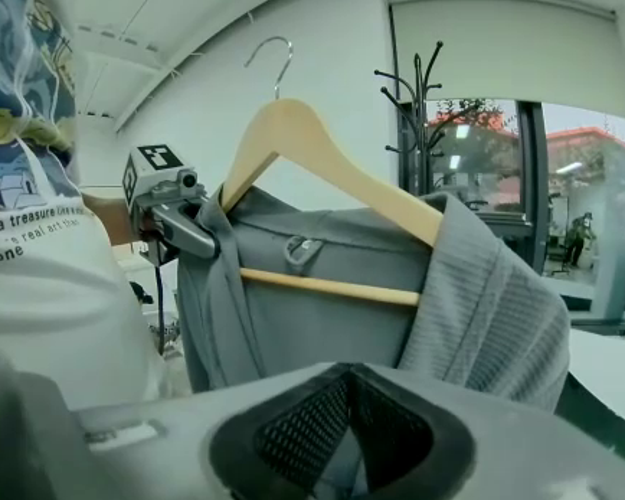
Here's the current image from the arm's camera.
spatial distance the surface at [503, 141] to the surface at [357, 128]:
31.8 inches
the surface at [503, 141] compared to the surface at [545, 156], nearer:
the surface at [545, 156]
estimated depth of the surface at [373, 105]:
35.7 inches
depth of the surface at [357, 128]:
37.8 inches
the surface at [480, 169] z-depth:
36.3 inches
